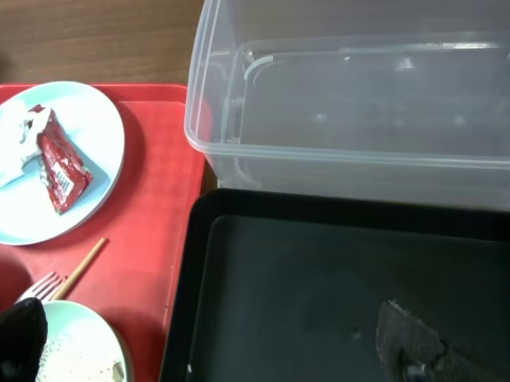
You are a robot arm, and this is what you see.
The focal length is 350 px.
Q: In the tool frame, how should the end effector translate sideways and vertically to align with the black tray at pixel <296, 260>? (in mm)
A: Right 71 millimeters, then down 100 millimeters.
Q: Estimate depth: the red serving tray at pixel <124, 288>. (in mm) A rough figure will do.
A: 302 millimeters.
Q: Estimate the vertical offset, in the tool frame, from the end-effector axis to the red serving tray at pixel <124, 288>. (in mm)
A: Down 133 millimeters.
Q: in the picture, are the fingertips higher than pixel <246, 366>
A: Yes.
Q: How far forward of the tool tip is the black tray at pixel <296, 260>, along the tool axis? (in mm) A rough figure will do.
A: 164 millimeters.
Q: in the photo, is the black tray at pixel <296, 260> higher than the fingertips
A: Yes.
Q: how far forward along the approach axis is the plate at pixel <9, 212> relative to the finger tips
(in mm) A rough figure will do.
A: 234 millimeters.
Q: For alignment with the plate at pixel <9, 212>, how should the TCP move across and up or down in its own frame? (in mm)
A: Left 206 millimeters, then down 94 millimeters.
